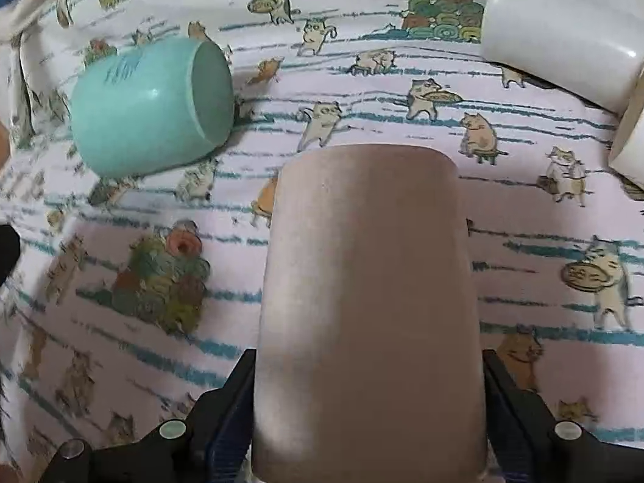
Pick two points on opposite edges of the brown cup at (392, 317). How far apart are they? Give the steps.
Actual size ≈ 5.9 cm
Edge pixels: (260, 317), (478, 317)
Size in the image = 478 - 260 = 218 px
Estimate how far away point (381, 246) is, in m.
0.10
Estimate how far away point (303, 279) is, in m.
0.10
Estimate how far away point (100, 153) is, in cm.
18.5
